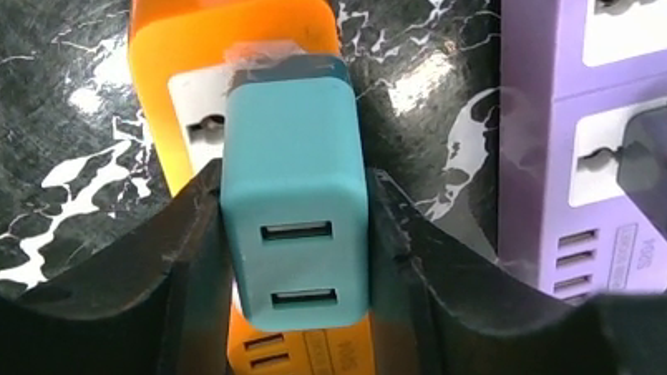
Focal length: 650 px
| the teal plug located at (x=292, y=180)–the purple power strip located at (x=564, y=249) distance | 0.12 metres |
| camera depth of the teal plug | 0.11 metres |
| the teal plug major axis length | 0.06 metres |
